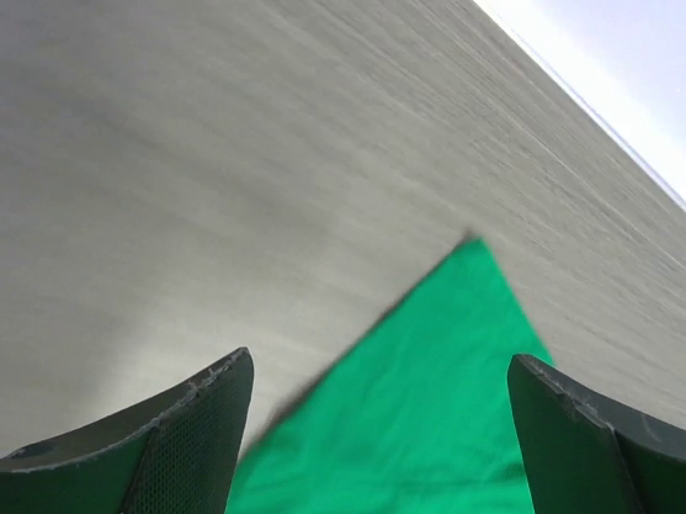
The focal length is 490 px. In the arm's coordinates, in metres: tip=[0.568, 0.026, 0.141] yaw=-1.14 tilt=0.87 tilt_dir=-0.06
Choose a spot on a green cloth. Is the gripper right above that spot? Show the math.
Green cloth: pixel (387, 487)
Spot straight below the gripper: (271, 305)
Offset right in the image ≈ 0.071 m
Offset up in the image ≈ -0.123 m
Image right, in the arm's axes = (cos(yaw), sin(yaw)) = (cos(-1.14), sin(-1.14)) = (0.418, -0.909)
Image up, in the arm's axes = (-sin(yaw), cos(yaw)) = (0.909, 0.418)
Move = offset right * image right + offset up * image up = 0.071 * (0.418, -0.909) + (-0.123) * (0.909, 0.418) = (-0.082, -0.116) m
Goal = tip + move = (0.568, 0.026) + (-0.082, -0.116) = (0.486, -0.090) m
Distance to move = sqrt((-0.082)^2 + (-0.116)^2) = 0.142 m
Lined up (within 0.02 m)? 0.142 >= 0.02, so no
